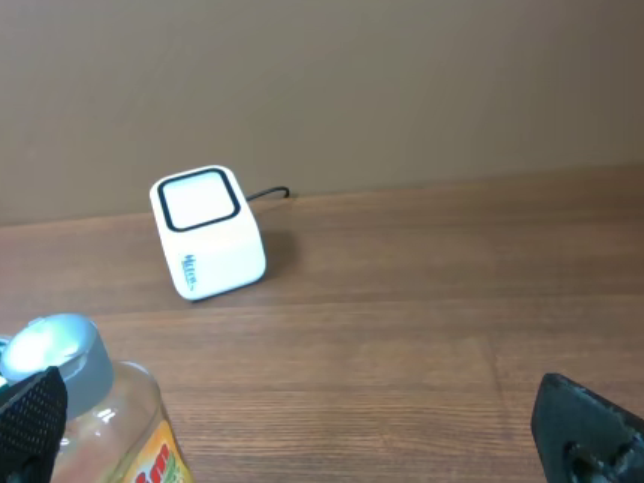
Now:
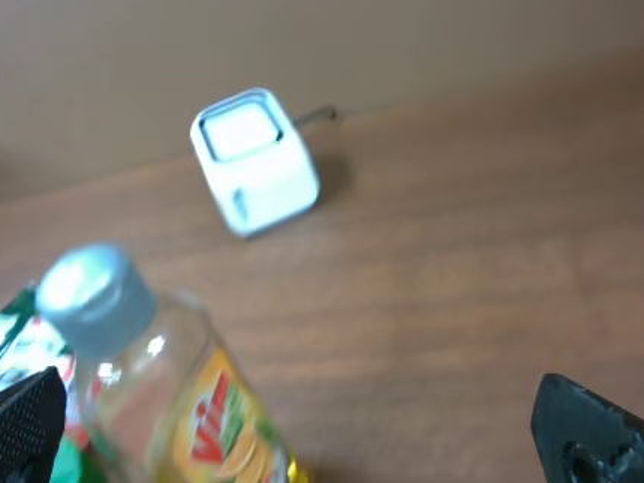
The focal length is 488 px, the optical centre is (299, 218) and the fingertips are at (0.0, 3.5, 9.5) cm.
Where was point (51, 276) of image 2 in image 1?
[20, 339]
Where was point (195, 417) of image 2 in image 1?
out of view
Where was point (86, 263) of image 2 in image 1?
[56, 330]
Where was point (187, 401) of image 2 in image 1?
[130, 470]
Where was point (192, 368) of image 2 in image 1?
[139, 438]
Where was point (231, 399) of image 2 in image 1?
[168, 471]
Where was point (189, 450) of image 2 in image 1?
out of view
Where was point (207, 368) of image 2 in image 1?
[152, 439]
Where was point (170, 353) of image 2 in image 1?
[120, 422]
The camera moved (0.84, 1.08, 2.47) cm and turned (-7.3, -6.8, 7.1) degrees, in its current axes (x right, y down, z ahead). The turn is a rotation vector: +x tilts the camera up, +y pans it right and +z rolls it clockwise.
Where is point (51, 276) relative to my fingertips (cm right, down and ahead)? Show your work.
Match in image 1: (20, 339)
Lens distortion: small
Corrected for the turn = (20, 339) rotated by (7.3, 6.8, -7.1) degrees = (110, 297)
Disparity in x = 110 - 51 = 59 px
Pixels from centre = 110 - 299 = -189 px
Depth = (focal length × move right - pixels from centre × move ahead) / disparity = (488 × 0.84 - (-189) × 2.47) / 59 = (409.92 - (-466.83)) / 59 = 876.75 / 59 = 14.9 cm
Right of the camera = (x - centre x) × depth / focal length = (51 - 299) × 14.9 / 488 = -7.6 cm
Down from the camera = (y - centre y) × depth / focal length = (276 - 218) × 14.9 / 488 = 1.8 cm
Offset = (right, down, depth) - fingertips = (-7.6, 1.8, 14.9) - (0.0, 3.5, 9.5) = (-7.6, -1.7, 5.4) cm
Between the fingers? no
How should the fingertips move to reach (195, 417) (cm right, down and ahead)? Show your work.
Match in image 1: out of view, so can't triangulate
Estimated depth ≈ 16.7 cm
Right of the camera = (x - centre x) × depth / focal length = (195 - 299) × 16.7 / 488 = -3.6 cm
Down from the camera = (y - centre y) × depth / focal length = (417 - 218) × 16.7 / 488 = 6.8 cm
Offset = (right, down, depth) - fingertips = (-3.6, 6.8, 16.7) - (0.0, 3.5, 9.5) = (-3.6, 3.3, 7.2) cm
Between the fingers? no
